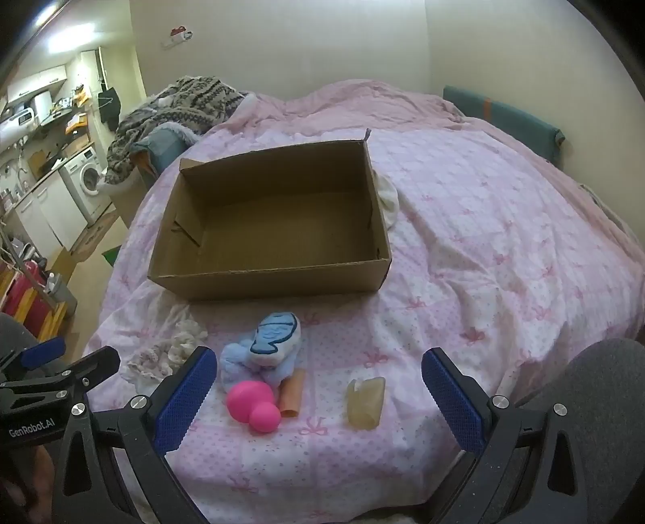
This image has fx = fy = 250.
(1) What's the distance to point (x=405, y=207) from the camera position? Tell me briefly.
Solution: Estimated at 43.0 cm.
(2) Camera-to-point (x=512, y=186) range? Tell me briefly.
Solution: I'd say 48.4 cm.
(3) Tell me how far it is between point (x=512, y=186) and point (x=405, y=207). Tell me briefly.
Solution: Somewhere around 38.3 cm.
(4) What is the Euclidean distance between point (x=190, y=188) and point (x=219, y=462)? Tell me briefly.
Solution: About 37.9 cm apart.
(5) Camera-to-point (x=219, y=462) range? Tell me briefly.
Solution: Maybe 16.4 cm.
